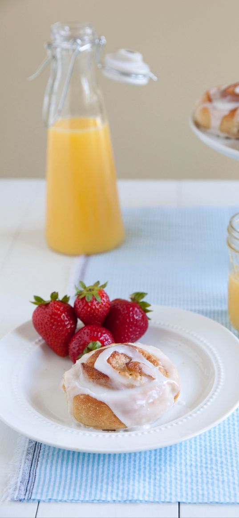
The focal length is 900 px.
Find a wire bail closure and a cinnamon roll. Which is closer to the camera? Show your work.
Wire bail closure: at (75, 51), depth ≈ 93.9 cm
Cinnamon roll: at (121, 387), depth ≈ 69.4 cm
Comparison: 69.4 < 93.9
Closer to the camera: cinnamon roll
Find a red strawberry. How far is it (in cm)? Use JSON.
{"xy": [55, 322], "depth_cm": 77.6}
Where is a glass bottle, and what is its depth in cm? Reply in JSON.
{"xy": [78, 148], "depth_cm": 98.4}
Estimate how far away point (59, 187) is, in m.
1.00
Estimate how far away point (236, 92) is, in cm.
84.1
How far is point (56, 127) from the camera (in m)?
0.98
